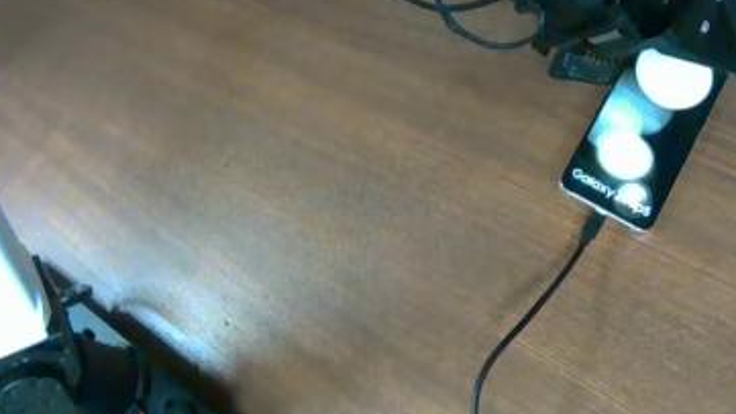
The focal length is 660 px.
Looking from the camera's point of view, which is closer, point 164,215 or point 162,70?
point 164,215

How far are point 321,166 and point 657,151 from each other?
0.900 ft

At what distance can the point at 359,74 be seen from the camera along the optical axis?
600 mm

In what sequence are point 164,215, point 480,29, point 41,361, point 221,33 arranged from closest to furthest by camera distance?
point 41,361 < point 480,29 < point 164,215 < point 221,33

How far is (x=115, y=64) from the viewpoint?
749 millimetres

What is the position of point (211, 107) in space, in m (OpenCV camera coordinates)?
(-0.147, -0.095, 0.660)

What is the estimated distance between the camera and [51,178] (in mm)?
710

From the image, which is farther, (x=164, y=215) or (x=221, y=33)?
(x=221, y=33)

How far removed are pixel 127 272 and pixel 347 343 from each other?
0.233 metres

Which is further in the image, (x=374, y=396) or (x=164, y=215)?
(x=164, y=215)

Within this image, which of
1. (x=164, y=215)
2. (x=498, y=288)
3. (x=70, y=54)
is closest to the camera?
(x=498, y=288)

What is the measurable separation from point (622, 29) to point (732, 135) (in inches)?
5.62

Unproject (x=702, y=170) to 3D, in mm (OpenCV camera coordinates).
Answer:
(233, -26, 435)

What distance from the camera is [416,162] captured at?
1.758 feet

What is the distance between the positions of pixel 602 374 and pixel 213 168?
0.389 meters

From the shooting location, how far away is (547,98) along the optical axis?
51.0cm

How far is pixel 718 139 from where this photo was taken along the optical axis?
0.439 meters

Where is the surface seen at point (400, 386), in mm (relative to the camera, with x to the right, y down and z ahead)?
(24, 126, 464)

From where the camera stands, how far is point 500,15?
0.563 metres

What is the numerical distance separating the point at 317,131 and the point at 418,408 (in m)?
0.260

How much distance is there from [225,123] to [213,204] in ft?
0.277

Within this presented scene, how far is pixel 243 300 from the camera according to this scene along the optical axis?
1.807 ft

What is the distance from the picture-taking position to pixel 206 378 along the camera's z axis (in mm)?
534
